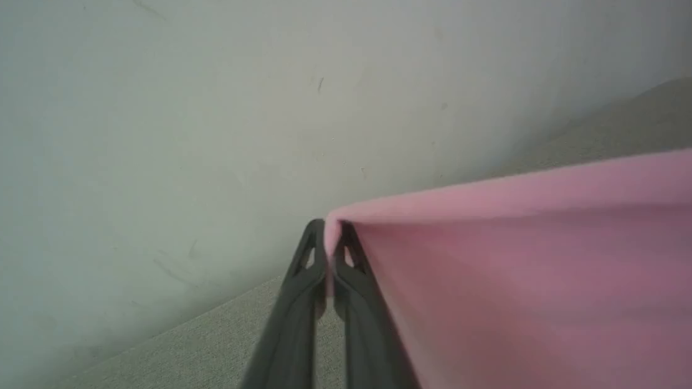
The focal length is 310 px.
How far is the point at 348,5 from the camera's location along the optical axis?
0.275 m

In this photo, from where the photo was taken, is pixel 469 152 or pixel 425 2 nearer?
pixel 425 2

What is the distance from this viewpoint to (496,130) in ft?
1.435

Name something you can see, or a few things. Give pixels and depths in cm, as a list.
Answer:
- pale wall (192, 91): 27.1 cm

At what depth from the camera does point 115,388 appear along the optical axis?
0.808ft

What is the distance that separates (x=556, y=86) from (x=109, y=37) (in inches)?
20.72

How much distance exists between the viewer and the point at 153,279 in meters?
0.375

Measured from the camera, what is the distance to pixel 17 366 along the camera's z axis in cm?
33.7

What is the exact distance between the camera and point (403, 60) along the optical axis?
0.325 m

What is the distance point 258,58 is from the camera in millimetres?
275

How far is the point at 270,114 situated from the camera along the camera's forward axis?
309mm

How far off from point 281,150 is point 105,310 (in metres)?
0.298

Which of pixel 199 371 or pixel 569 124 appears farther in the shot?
pixel 569 124

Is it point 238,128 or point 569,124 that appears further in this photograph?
point 569,124

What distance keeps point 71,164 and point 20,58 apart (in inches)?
3.73

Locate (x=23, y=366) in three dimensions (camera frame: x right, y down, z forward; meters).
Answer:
(-0.383, 0.205, 0.339)

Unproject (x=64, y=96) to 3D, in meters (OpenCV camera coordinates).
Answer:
(-0.233, -0.081, 0.237)

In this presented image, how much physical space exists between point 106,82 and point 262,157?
15.1 centimetres
